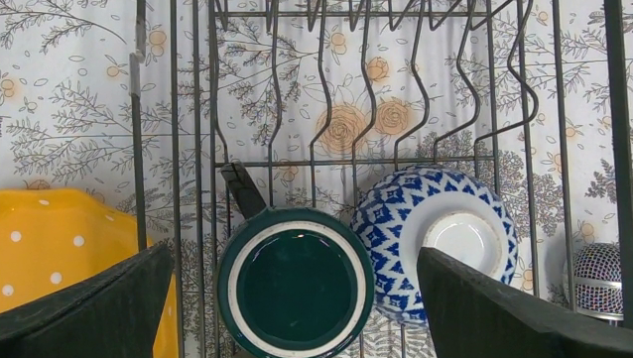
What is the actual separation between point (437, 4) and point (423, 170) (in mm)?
150

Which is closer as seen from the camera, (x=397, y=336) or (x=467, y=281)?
(x=467, y=281)

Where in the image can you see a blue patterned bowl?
[440, 238]

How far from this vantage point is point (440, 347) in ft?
0.406

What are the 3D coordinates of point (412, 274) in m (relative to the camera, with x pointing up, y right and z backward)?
(-0.058, 0.058, -0.258)

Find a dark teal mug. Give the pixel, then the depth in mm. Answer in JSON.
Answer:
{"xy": [296, 286], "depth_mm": 210}

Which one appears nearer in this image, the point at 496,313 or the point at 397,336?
the point at 496,313

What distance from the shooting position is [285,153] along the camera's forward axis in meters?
0.329

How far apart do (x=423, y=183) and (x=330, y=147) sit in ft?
0.282

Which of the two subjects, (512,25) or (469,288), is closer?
(469,288)

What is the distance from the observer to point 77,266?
29.6cm

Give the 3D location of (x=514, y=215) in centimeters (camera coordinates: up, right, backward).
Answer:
(-3.0, 15.7, -34.3)

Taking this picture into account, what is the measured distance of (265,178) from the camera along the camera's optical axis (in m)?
0.325

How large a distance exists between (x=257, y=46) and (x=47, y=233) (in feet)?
0.685

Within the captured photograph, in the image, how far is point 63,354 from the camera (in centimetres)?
7.8

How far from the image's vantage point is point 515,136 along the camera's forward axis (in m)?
0.350

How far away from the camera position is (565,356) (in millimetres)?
68

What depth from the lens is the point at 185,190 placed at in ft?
1.044

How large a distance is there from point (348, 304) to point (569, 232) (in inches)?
7.89
